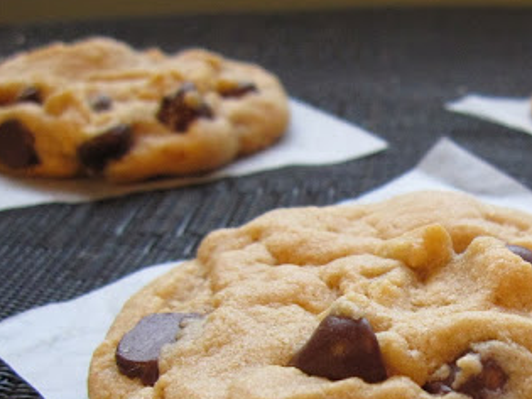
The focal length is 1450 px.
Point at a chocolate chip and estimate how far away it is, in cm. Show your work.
Location: (342, 350)
Endpoints: (301, 349), (382, 354)
Apparent size = sqrt((382 - 301)**2 + (354 - 349)**2) = 81 px
True size ~ 1.0 cm
Distance = focal length * true size / apparent size = 1450 * 1.0 / 81 = 17.9 cm
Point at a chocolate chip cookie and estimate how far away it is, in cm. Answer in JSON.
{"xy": [407, 369], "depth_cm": 18.0}
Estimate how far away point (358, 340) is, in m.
0.178
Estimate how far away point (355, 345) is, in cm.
17.8
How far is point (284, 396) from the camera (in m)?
0.173
